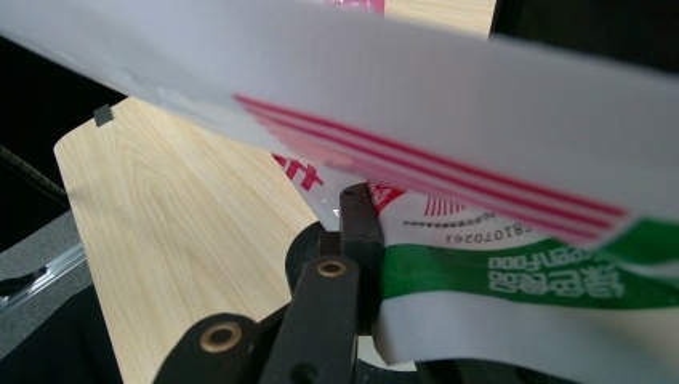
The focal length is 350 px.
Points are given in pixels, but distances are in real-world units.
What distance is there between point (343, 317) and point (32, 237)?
174.1 centimetres
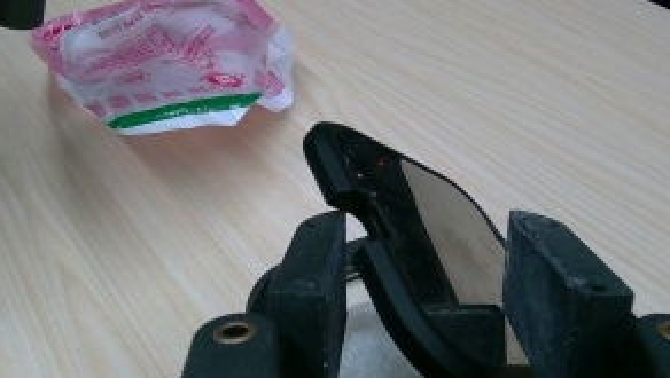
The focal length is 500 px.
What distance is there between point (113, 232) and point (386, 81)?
20.8 centimetres
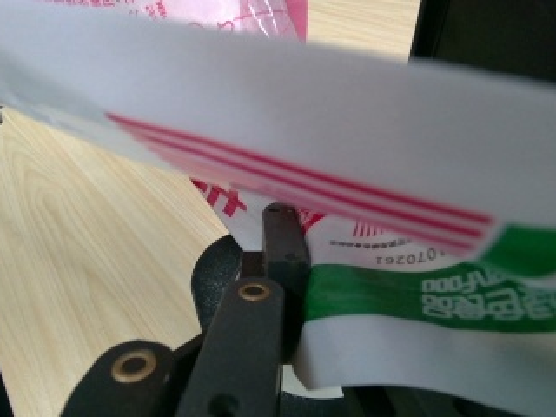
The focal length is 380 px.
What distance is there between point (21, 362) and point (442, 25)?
26.2 centimetres
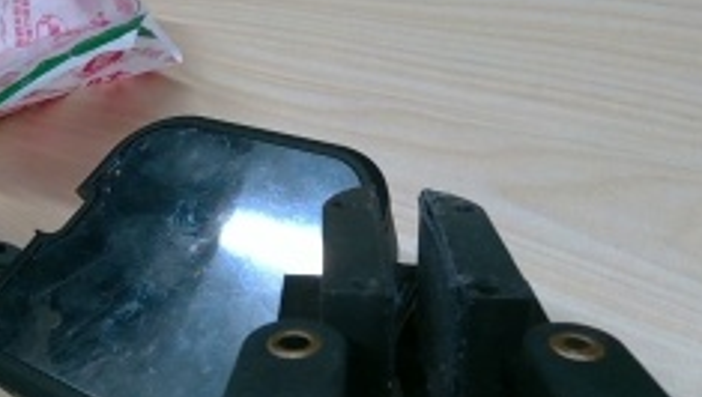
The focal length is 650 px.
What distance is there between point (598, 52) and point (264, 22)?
16.8 centimetres
